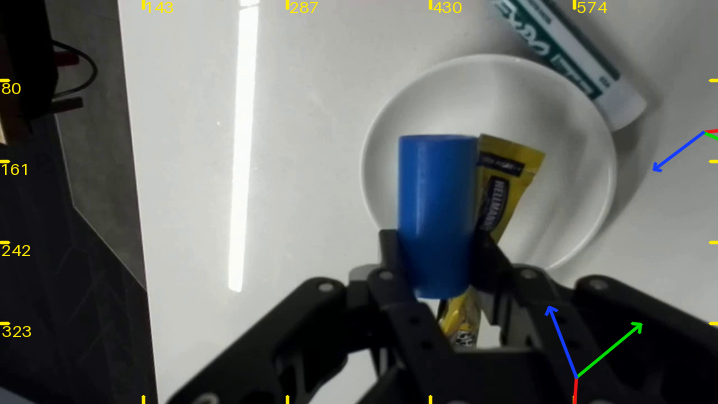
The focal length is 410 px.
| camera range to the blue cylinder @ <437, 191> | 14.9 centimetres |
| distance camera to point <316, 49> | 21.3 centimetres |
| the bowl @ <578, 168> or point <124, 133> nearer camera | the bowl @ <578, 168> |
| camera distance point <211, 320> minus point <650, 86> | 16.9 centimetres |
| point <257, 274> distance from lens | 30.7 centimetres |
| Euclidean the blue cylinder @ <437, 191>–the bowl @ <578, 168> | 9.1 centimetres |
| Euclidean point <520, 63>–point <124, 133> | 147.0 centimetres |
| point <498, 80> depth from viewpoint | 18.7 centimetres |
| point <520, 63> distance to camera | 17.4 centimetres |
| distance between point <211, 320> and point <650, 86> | 34.1 centimetres |
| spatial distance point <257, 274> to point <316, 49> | 17.2 centimetres |
